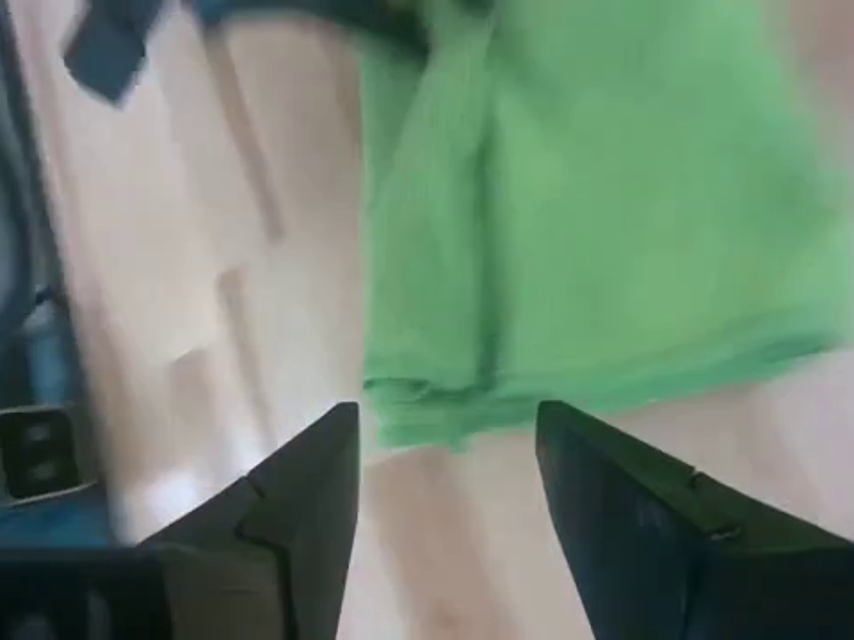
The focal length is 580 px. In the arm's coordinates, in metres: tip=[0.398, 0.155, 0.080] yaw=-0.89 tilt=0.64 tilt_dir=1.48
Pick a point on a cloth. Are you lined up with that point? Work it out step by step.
Cloth: at (588, 232)
Spot straight below the gripper: (554, 396)
Offset right in the image ≈ 0.012 m
Offset up in the image ≈ 0.052 m
Image right, in the arm's axes = (cos(yaw), sin(yaw)) = (cos(-0.89), sin(-0.89)) = (0.629, -0.777)
Image up, in the arm's axes = (-sin(yaw), cos(yaw)) = (0.777, 0.629)
Move = offset right × image right + offset up × image up = 0.012 × (0.629, -0.777) + 0.052 × (0.777, 0.629) = (0.048, 0.023) m
Target = tip + move = (0.398, 0.155) + (0.048, 0.023) = (0.446, 0.178) m
Length of the move = √(0.048² + 0.023²) = 0.053 m
Lined up (within 0.02 m)? 0.053 ≥ 0.02, so no
